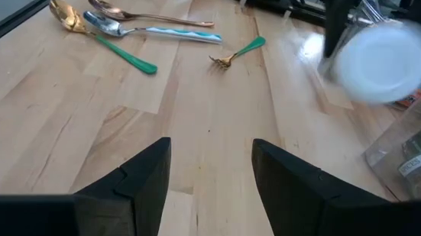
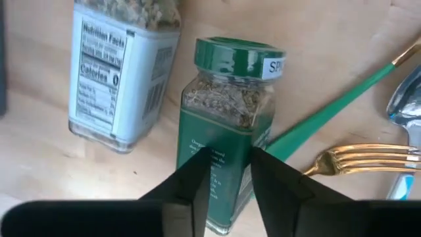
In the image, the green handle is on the right.
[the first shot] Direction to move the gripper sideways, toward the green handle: left.
